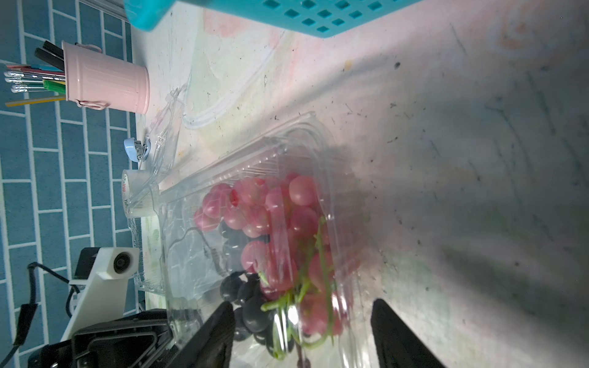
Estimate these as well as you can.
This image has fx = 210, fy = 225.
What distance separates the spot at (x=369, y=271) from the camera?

About 5 in

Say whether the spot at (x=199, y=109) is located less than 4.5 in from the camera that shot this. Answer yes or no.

No

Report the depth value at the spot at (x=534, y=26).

About 3 in

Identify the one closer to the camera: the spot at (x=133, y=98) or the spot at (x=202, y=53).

The spot at (x=202, y=53)

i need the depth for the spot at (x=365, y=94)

About 5 in

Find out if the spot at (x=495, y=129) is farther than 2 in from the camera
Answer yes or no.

Yes

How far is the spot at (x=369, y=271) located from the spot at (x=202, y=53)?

About 12 in

